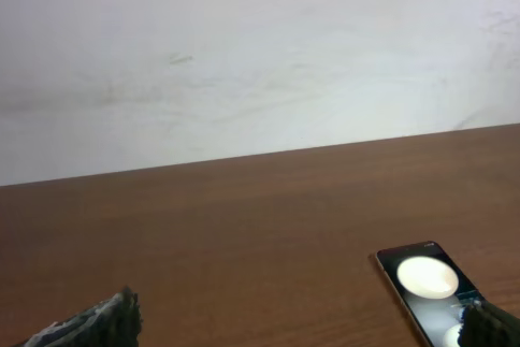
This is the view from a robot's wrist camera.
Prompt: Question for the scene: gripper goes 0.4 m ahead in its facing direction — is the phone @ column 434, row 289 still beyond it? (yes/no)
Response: no

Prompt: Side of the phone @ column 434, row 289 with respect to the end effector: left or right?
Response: right

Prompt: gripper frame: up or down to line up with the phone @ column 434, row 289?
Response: down

